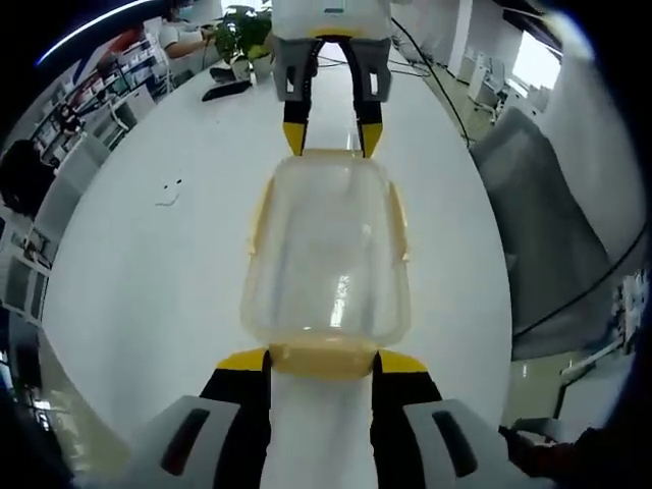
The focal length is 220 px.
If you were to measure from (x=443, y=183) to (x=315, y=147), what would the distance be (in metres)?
0.234

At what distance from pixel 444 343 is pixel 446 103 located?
3333 mm

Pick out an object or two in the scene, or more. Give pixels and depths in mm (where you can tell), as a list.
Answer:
- end latch (322, 365): 110 mm
- grey chair (550, 234)
- clear plastic food container (326, 255)
- white table (154, 284): 245 mm
- seated person (177, 36)

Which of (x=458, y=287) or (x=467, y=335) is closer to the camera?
(x=467, y=335)

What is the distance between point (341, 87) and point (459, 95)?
3899mm

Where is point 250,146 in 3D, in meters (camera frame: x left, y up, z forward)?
(0.138, 0.203, 0.358)

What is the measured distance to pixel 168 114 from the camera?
504mm

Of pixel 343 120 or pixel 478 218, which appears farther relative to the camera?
pixel 343 120

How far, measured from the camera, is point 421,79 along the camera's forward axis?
56.4cm

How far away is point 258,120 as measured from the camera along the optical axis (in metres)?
0.400

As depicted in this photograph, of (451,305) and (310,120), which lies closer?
(451,305)

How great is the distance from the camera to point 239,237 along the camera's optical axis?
0.273m

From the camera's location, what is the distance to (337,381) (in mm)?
197

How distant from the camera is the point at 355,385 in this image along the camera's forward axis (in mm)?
196

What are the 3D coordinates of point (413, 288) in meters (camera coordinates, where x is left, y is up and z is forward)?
(-0.108, -0.043, 0.239)

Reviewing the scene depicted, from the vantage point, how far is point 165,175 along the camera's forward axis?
34.3 cm

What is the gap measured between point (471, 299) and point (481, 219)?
5.61 inches

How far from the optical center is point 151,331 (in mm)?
216
